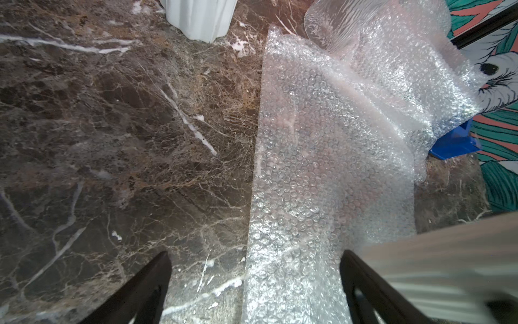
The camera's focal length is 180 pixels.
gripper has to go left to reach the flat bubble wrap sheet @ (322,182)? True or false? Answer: false
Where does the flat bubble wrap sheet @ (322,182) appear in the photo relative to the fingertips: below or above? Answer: above
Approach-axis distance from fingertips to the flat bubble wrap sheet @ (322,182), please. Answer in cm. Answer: 15.1 cm
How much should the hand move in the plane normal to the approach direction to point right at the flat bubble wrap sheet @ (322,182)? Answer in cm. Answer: 9.6 cm right, 5.7 cm down
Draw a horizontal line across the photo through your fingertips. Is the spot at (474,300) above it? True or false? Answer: false
